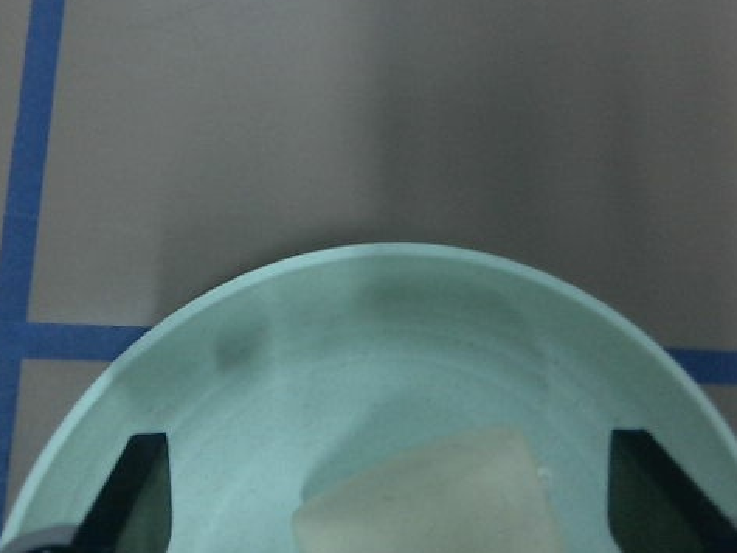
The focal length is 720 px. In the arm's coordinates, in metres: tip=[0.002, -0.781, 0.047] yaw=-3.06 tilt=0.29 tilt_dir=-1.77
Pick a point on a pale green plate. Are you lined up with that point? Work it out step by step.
Pale green plate: at (329, 359)
Going straight down, the gripper lands at: (365, 425)
Gap right in the picture ≈ -0.010 m
Gap up in the picture ≈ 0.017 m
Picture right, in the arm's axes = (cos(yaw), sin(yaw)) = (cos(-3.06), sin(-3.06)) = (-0.997, -0.082)
Picture up, in the arm's axes = (-sin(yaw), cos(yaw)) = (0.082, -0.997)
Move = gap right × picture right + gap up × picture up = -0.010 × (-0.997, -0.082) + 0.017 × (0.082, -0.997) = (0.011, -0.016) m
Target = tip + move = (0.002, -0.781) + (0.011, -0.016) = (0.013, -0.797) m
Length of the move = √(0.011² + (-0.016)²) = 0.019 m
Lined up (within 0.02 m)? 0.019 < 0.02, so yes
